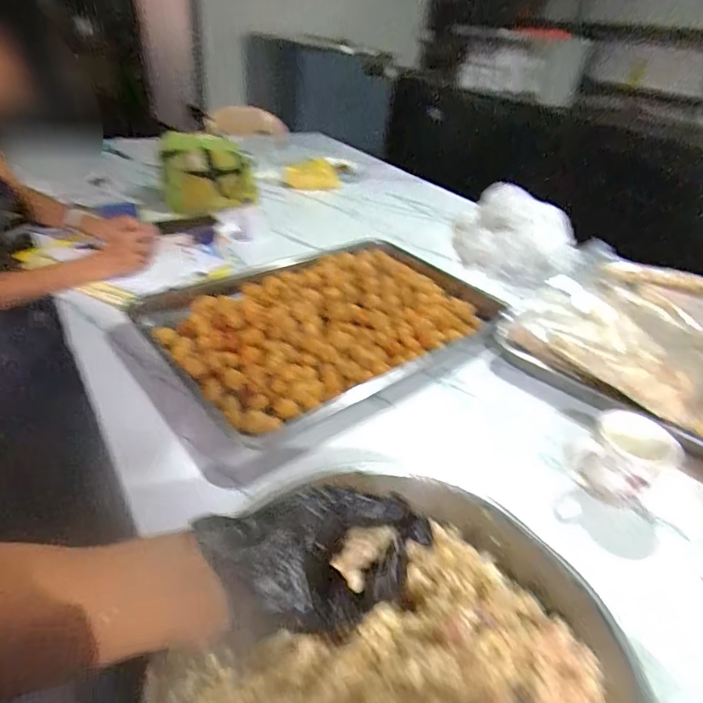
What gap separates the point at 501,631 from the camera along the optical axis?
34.4 centimetres

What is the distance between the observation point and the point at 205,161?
1218 mm

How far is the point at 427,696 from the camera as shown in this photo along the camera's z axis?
29.4 cm

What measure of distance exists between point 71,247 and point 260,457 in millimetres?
705

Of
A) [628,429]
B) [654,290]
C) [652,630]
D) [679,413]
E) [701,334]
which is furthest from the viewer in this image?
[654,290]

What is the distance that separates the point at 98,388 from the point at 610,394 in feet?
2.591

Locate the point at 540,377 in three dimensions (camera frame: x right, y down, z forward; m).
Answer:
(0.305, 0.042, 0.752)

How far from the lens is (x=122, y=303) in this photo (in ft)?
2.709

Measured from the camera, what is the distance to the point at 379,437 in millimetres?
637

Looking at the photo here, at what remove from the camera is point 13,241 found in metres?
0.967

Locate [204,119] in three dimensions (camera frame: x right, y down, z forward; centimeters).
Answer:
(-51.3, -81.0, 162.4)

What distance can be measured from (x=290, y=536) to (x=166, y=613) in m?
0.078

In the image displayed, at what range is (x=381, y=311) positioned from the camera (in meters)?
0.776

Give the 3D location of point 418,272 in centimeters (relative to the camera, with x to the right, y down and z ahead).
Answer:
(13.4, -15.8, 93.4)

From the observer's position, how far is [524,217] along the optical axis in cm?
115.5

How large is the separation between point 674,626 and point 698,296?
0.650 meters

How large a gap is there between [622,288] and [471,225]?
47.2cm

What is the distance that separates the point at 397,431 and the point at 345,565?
1.179ft

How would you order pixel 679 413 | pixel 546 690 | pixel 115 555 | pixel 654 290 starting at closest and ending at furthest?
pixel 115 555
pixel 546 690
pixel 679 413
pixel 654 290

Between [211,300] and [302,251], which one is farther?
[302,251]

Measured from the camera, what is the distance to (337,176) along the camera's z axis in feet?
5.089

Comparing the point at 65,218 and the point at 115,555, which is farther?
the point at 65,218
